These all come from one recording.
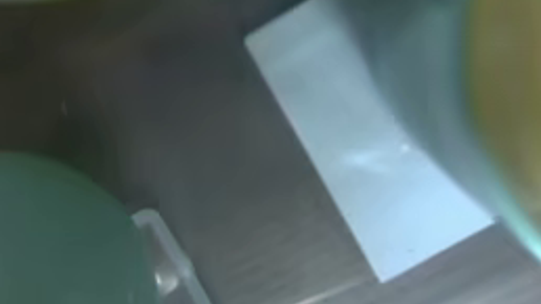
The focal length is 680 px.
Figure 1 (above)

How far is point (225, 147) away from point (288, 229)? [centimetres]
2.7 cm
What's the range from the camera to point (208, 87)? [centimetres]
17.2 cm
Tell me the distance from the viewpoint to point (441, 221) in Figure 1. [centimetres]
18.1 cm
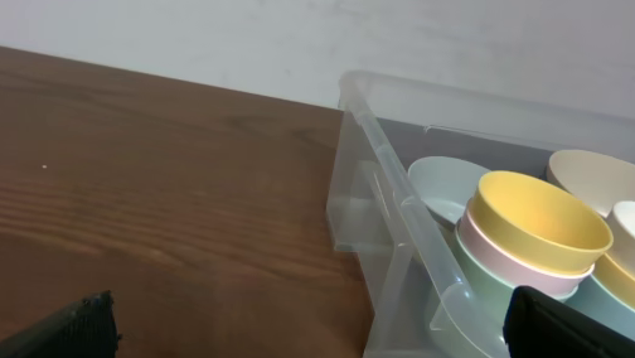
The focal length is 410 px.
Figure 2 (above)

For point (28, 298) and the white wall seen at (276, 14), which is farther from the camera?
the white wall seen at (276, 14)
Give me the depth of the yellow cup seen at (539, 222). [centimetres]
25.1 cm
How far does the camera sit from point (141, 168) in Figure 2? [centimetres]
39.6 cm
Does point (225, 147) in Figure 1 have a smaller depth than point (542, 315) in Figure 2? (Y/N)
N
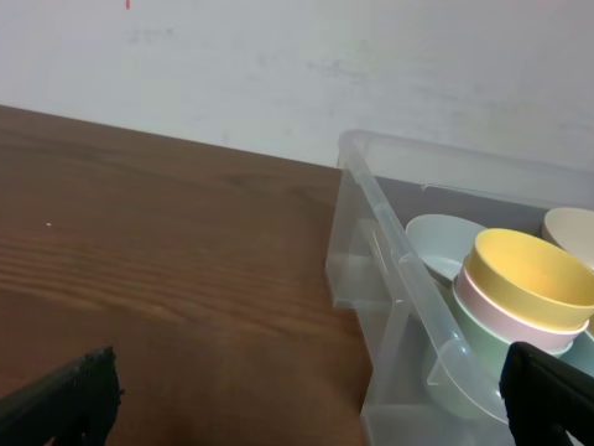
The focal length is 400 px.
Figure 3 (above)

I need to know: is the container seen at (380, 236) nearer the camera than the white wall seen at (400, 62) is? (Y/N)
Y
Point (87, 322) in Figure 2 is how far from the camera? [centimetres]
8.7 cm
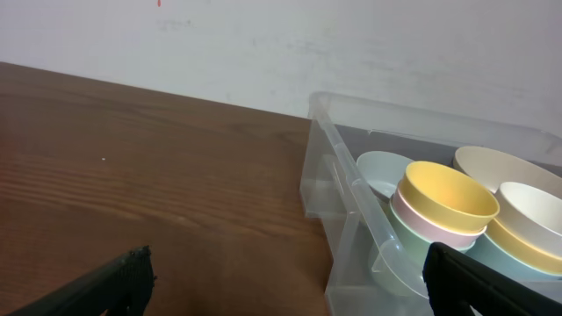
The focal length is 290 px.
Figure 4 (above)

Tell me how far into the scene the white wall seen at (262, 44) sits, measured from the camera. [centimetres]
55.1 cm
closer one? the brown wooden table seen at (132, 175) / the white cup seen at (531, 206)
the white cup
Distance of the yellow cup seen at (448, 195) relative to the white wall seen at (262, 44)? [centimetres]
43.7 cm
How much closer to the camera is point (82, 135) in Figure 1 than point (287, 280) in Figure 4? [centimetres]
11.0 cm
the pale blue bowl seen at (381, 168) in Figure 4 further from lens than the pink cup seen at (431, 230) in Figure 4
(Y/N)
Y
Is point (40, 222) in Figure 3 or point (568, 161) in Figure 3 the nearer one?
point (40, 222) in Figure 3
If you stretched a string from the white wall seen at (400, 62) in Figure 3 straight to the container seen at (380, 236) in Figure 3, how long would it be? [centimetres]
39.5 cm
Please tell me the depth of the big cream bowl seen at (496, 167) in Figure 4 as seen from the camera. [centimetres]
41.1 cm
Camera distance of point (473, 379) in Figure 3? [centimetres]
15.3 cm
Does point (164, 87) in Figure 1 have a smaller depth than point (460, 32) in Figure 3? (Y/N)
Y
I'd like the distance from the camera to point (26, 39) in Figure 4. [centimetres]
53.8 cm
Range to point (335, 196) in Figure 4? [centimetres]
29.1 cm
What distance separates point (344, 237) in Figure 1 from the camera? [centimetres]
18.0 cm
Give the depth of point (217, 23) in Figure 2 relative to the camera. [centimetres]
55.2 cm
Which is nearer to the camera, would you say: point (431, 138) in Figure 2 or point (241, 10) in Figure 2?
point (431, 138) in Figure 2
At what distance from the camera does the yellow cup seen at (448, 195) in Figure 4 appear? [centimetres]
24.5 cm
